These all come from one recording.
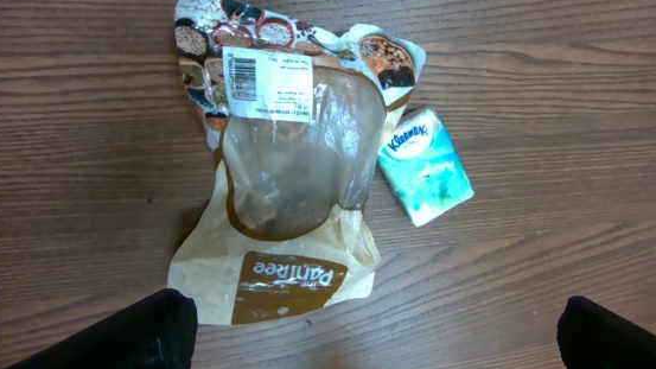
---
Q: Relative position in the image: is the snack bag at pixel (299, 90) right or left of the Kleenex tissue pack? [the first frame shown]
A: Left
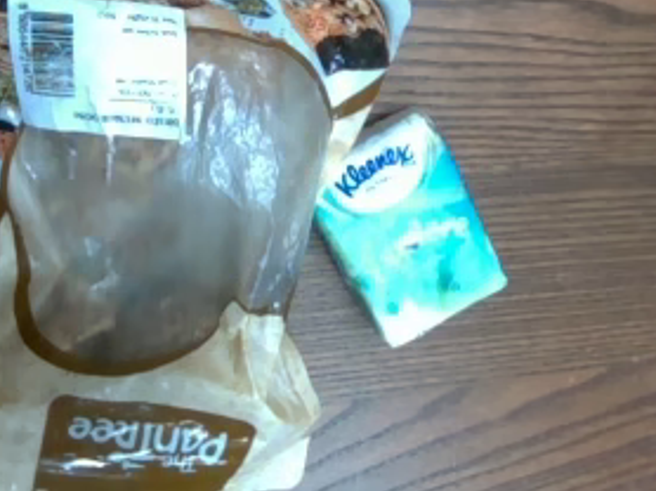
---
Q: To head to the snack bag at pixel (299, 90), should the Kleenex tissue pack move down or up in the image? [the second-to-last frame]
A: Up
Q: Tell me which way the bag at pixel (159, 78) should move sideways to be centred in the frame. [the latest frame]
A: Right
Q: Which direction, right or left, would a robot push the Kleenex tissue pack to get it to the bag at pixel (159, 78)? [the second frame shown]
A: Left
